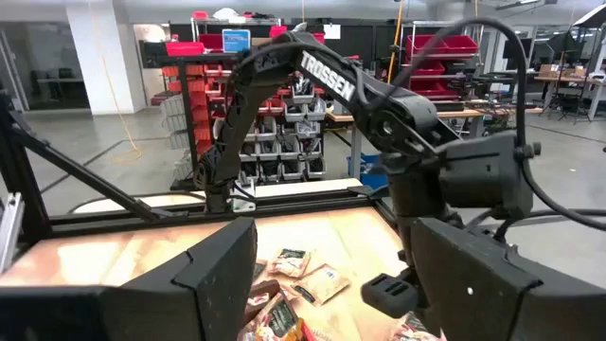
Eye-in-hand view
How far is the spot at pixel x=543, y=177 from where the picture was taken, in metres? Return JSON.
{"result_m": 2.895}
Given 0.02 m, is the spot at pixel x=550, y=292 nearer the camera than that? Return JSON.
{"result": false}
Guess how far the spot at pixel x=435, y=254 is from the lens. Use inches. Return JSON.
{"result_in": 3.5}
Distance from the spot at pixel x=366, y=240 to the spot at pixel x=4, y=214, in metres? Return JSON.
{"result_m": 0.688}
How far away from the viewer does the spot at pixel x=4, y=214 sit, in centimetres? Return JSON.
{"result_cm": 57.0}
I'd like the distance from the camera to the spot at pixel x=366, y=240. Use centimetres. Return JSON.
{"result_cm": 60.1}
